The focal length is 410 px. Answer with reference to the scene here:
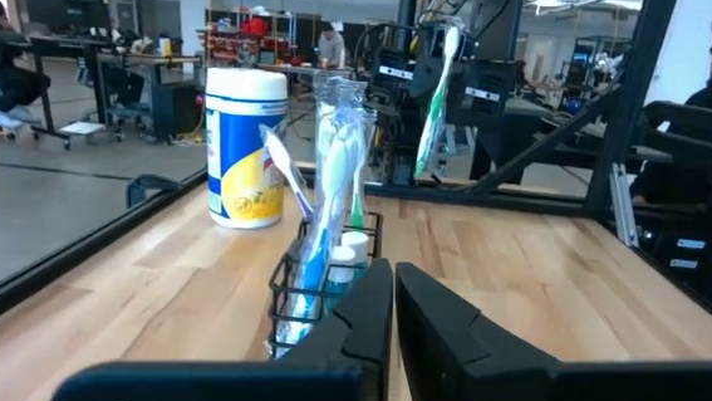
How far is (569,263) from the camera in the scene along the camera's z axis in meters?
0.531

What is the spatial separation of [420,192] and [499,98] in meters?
0.200

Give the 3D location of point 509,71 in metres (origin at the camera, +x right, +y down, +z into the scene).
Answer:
(0.213, -0.180, 0.566)

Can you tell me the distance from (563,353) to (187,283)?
36.7 centimetres

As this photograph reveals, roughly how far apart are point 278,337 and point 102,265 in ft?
0.857

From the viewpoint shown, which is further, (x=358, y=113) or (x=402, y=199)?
(x=402, y=199)

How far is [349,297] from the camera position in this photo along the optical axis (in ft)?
0.268

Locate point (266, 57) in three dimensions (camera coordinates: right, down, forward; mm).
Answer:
(-861, -1383, 3940)

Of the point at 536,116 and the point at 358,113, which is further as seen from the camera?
the point at 536,116

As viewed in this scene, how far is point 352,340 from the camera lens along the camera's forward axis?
2.52 inches

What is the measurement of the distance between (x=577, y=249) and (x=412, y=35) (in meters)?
0.383

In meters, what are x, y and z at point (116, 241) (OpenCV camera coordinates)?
(-0.281, 0.049, 0.474)

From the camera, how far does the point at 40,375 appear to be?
29.3cm

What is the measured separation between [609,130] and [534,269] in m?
0.312

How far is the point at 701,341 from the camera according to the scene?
400 mm

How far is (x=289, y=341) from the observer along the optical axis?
0.904 ft

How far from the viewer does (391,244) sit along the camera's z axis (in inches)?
21.07

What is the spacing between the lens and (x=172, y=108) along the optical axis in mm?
3381

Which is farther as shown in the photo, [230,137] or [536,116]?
[536,116]

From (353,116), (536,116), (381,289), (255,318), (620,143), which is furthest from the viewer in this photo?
(536,116)

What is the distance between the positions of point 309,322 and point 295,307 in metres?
0.014

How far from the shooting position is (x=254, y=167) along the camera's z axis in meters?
0.517

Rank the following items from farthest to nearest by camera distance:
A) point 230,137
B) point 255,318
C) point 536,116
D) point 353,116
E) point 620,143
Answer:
point 536,116 → point 620,143 → point 230,137 → point 255,318 → point 353,116
